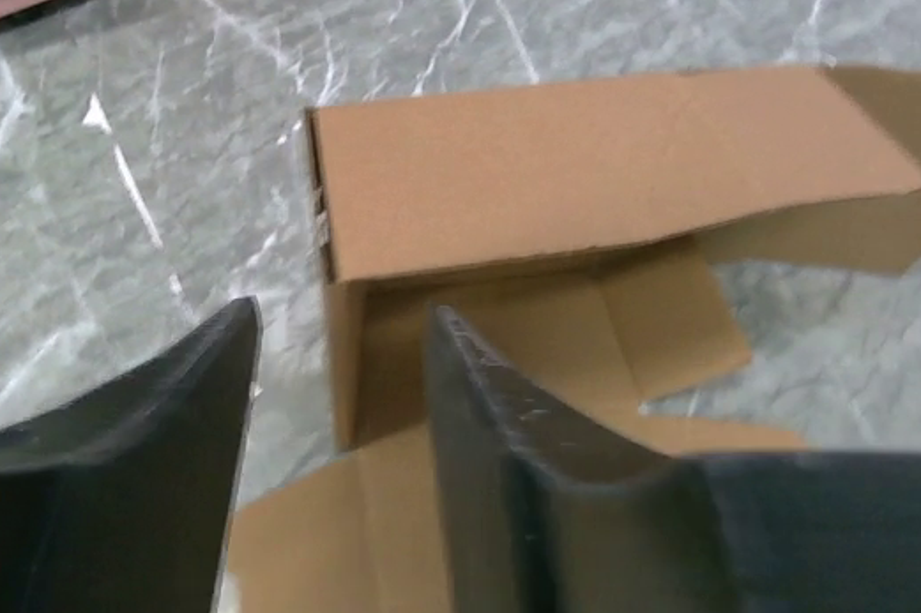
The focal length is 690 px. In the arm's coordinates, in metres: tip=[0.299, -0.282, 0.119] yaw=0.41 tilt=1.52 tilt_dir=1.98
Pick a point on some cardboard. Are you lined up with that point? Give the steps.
Cardboard: at (559, 211)
Where the gripper would land if lowered vertically: (343, 474)
Gap right in the picture ≈ 0.052 m
Gap up in the picture ≈ 0.030 m
Picture right, in the arm's axes = (cos(yaw), sin(yaw)) = (cos(0.41), sin(0.41)) = (0.917, 0.399)
Picture up, in the arm's axes = (-sin(yaw), cos(yaw)) = (-0.399, 0.917)
Move = gap right × picture right + gap up × picture up = 0.052 × (0.917, 0.399) + 0.030 × (-0.399, 0.917) = (0.036, 0.048) m
Target = tip + move = (0.299, -0.282) + (0.036, 0.048) = (0.335, -0.234) m
Length of the move = √(0.036² + 0.048²) = 0.060 m
Lined up (within 0.02 m)? 0.060 ≥ 0.02, so no
